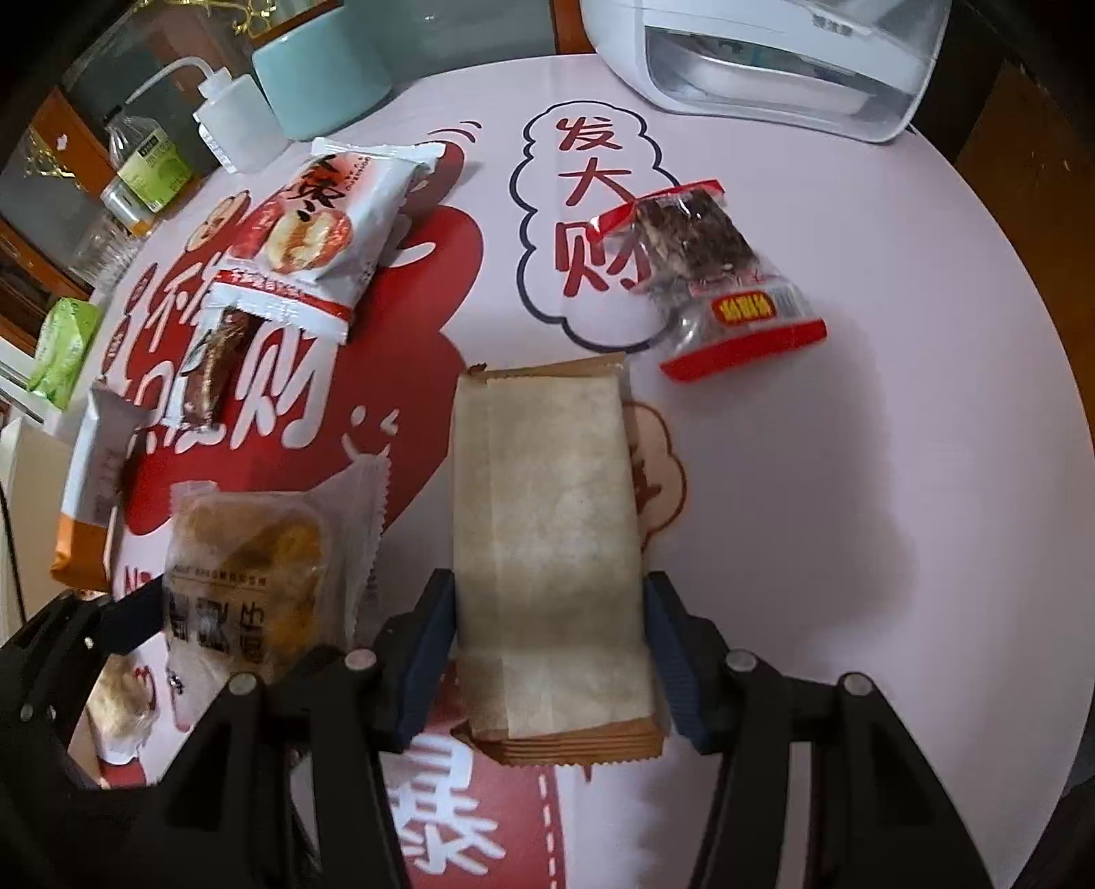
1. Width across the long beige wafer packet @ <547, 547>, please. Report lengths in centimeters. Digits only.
5.2
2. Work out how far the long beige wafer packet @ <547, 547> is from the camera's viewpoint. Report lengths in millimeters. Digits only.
115
